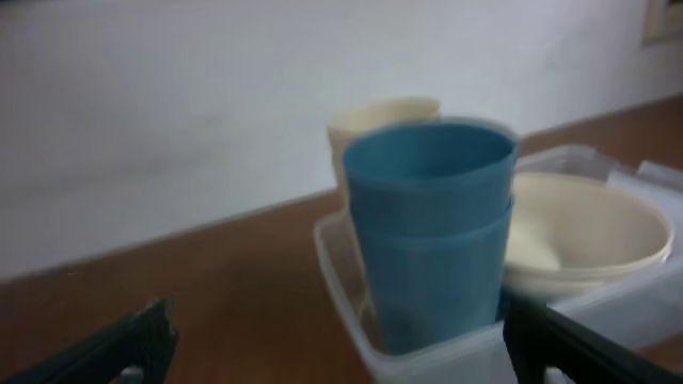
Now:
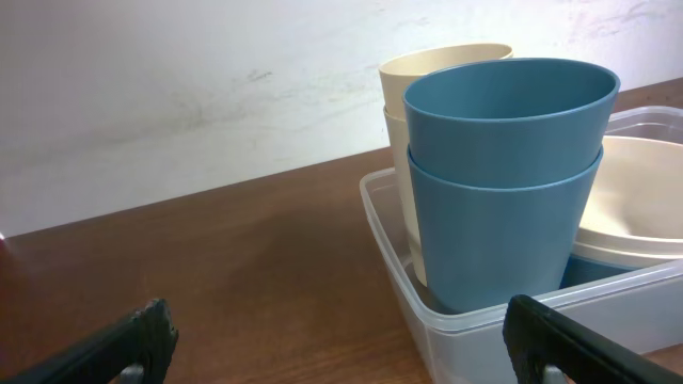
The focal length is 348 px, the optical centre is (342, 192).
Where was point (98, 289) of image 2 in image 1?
[38, 356]
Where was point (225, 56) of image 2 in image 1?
[179, 104]
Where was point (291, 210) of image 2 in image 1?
[250, 255]
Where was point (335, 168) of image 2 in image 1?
[294, 209]
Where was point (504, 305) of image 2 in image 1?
[447, 341]
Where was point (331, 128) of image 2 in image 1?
[288, 170]
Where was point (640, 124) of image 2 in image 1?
[563, 161]
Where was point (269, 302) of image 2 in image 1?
[228, 354]
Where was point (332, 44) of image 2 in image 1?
[285, 91]
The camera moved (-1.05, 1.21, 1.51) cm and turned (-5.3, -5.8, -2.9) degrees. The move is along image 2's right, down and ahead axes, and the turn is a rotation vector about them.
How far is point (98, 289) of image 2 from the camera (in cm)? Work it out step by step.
Same point in image 1: (38, 356)
Lens distortion: small
Without the rotation = (38, 356) rotated by (5.3, 5.8, 2.9) degrees = (98, 295)
Shift in y = 295 - 289 = 6 px, too small to triangulate
Depth: about 42.0 cm
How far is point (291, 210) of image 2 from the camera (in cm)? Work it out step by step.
Same point in image 1: (250, 255)
Lens distortion: small
Without the rotation = (250, 255) rotated by (5.3, 5.8, 2.9) degrees = (286, 218)
Shift in y = 218 - 210 = 8 px, too small to triangulate
Depth: about 49.6 cm
